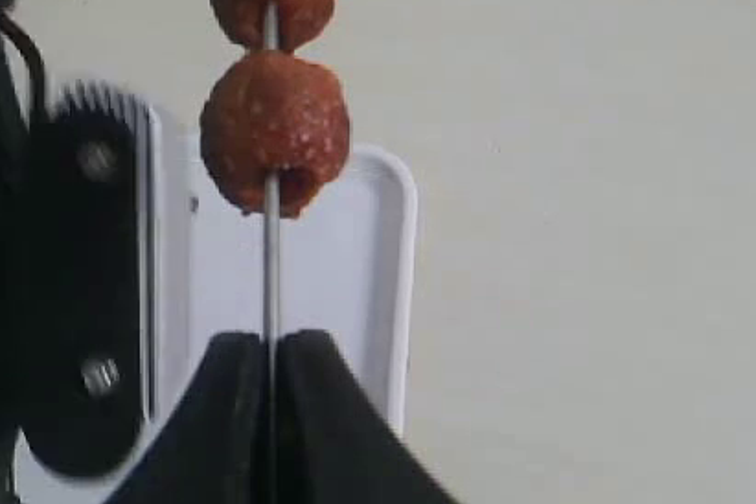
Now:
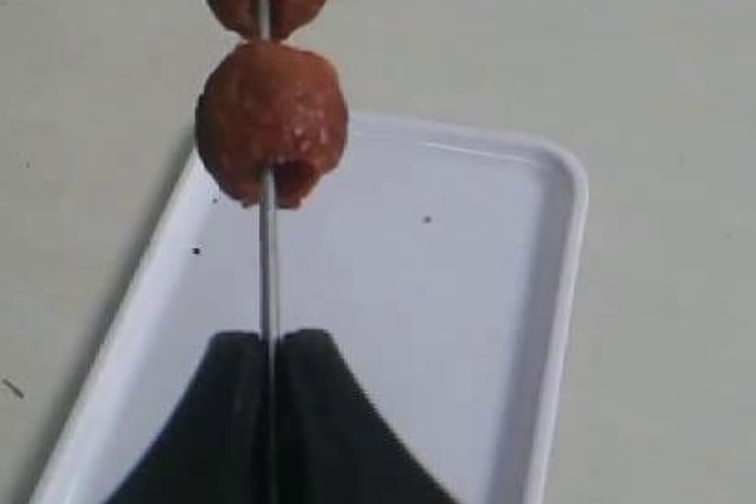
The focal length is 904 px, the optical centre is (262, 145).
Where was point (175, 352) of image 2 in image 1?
hidden
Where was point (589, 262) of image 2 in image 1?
[424, 265]
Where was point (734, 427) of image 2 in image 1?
[567, 412]
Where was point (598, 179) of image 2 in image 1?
[427, 181]
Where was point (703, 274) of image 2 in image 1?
[528, 265]
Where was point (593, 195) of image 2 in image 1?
[423, 198]
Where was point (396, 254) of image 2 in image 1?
[240, 281]
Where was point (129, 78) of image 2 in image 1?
out of view
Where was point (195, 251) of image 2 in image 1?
hidden
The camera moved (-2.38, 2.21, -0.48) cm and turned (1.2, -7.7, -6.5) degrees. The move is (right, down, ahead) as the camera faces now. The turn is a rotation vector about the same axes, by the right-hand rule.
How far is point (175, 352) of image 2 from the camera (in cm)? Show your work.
In image 1: hidden, so can't triangulate
Depth ~ 40.9 cm
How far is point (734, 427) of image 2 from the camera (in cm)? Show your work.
In image 1: (567, 412)
Lens distortion: small
With the camera's turn undone = (567, 412) rotated by (-1.2, 7.7, 6.5) degrees = (676, 490)
Disparity in y = 490 - 427 = 63 px
Pixels from centre = 490 - 145 = 345 px
Depth = (focal length * move down - pixels from centre * move ahead) / disparity = (904 * 2.21 - 345 * (-0.48)) / 63 = (1997.84 - (-165.6)) / 63 = 2163.44 / 63 = 34.3 cm
